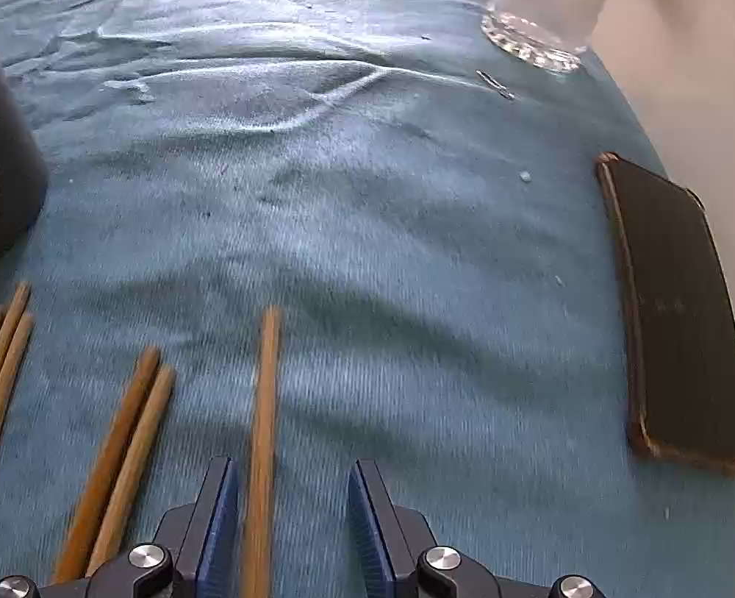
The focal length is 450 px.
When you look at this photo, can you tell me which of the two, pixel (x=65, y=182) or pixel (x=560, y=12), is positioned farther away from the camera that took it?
pixel (x=560, y=12)
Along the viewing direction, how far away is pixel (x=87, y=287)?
around 139 mm
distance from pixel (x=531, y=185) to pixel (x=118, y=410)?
around 195 mm
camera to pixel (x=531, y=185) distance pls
around 201 mm
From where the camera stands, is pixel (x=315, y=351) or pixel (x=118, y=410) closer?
pixel (x=118, y=410)
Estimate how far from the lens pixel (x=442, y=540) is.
around 119 mm
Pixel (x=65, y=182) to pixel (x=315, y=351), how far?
around 135 mm
